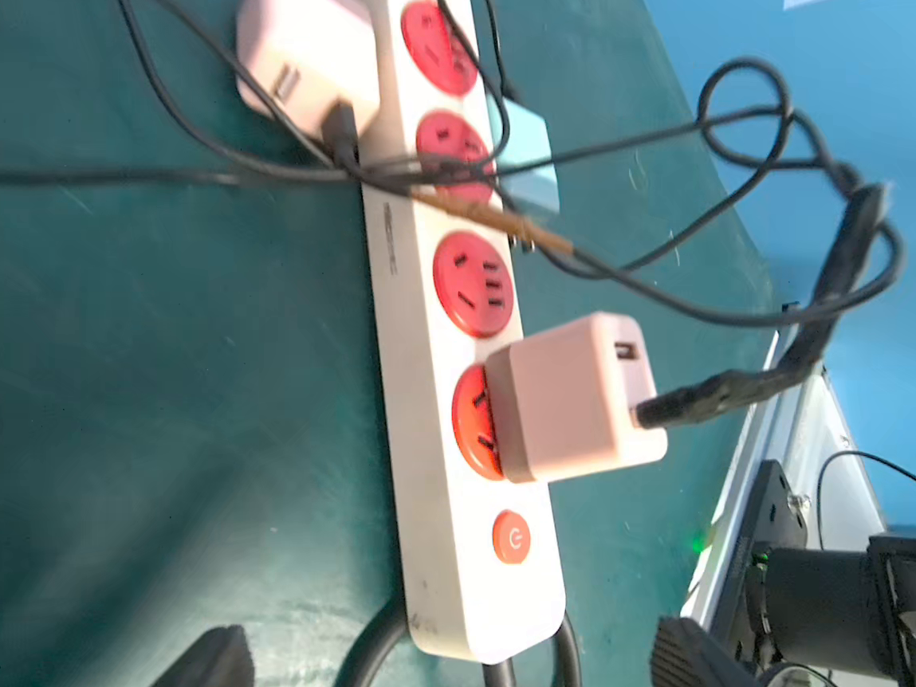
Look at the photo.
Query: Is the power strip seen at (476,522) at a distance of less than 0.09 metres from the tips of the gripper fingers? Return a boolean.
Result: true
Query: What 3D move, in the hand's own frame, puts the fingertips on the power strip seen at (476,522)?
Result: 0.007 metres right, 0.040 metres down, 0.059 metres forward
